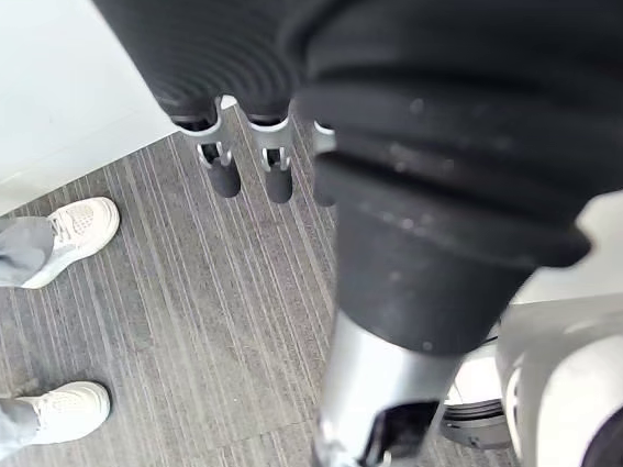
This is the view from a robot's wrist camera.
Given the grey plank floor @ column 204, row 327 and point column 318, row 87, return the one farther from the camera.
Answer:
the grey plank floor @ column 204, row 327
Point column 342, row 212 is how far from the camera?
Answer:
2.5 in
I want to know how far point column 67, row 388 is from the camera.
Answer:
26.8 in
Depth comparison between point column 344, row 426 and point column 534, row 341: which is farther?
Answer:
point column 534, row 341
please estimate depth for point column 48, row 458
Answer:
27.2 in
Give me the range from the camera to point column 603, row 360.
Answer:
4.6 in
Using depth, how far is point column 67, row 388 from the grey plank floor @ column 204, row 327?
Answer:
11.9 in
